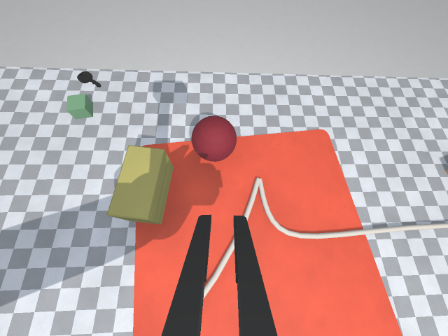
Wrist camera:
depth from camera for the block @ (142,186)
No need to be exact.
roughly 0.19 meters
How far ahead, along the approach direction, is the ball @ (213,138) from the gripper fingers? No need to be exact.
roughly 0.13 meters
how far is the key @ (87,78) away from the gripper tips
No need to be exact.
roughly 0.33 meters
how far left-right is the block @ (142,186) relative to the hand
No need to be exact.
0.08 meters to the left
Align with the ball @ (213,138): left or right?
left
